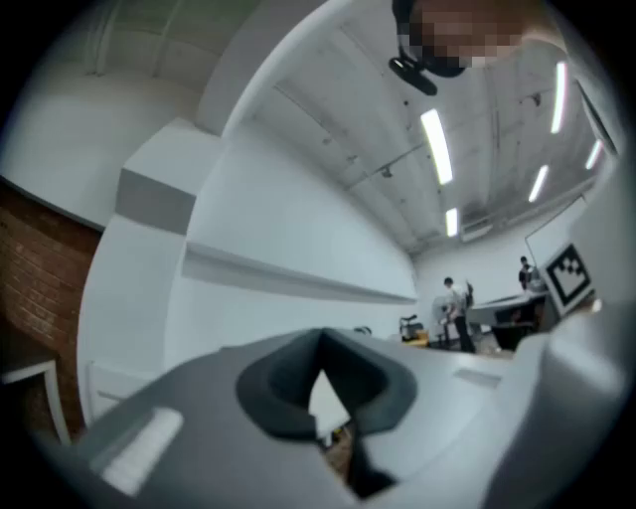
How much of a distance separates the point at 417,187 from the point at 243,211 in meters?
3.042

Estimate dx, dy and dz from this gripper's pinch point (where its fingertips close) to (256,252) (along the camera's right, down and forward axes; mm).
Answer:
(-380, -67, 749)

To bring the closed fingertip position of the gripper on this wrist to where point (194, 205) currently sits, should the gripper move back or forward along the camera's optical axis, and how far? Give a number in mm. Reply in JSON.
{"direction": "forward", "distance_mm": 428}

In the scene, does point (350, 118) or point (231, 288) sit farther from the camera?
point (350, 118)

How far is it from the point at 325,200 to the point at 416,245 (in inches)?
148.07

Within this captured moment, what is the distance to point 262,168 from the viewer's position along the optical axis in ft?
3.705

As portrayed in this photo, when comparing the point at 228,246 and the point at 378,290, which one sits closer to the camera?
the point at 228,246

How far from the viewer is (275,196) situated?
3.715ft

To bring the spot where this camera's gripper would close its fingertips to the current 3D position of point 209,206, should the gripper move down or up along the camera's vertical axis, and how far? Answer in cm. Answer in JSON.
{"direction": "up", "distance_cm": 32.7}

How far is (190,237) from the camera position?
0.605 metres

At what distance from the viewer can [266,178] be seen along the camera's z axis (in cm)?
112.8

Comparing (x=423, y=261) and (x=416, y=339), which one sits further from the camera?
(x=423, y=261)

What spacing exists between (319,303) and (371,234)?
1.611m

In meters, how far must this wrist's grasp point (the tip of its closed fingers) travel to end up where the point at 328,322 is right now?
1.296

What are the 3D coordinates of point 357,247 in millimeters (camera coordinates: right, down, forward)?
(482, -91, 1843)

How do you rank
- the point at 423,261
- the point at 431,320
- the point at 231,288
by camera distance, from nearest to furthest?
the point at 231,288, the point at 431,320, the point at 423,261

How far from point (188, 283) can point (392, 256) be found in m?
3.105

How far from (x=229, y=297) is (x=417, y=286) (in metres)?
4.908

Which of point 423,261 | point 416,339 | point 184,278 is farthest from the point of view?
point 423,261

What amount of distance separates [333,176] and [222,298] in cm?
207.6

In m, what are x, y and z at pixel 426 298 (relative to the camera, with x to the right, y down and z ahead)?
(3.352, 1.384, 3.967)

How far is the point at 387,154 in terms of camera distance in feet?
6.191

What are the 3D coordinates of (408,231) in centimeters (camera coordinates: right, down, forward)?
(226.1, -58.3, 341.1)

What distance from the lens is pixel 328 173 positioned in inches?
80.07

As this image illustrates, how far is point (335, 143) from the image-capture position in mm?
1622

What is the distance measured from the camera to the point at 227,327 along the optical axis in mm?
723

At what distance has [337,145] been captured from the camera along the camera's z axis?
1.648 meters
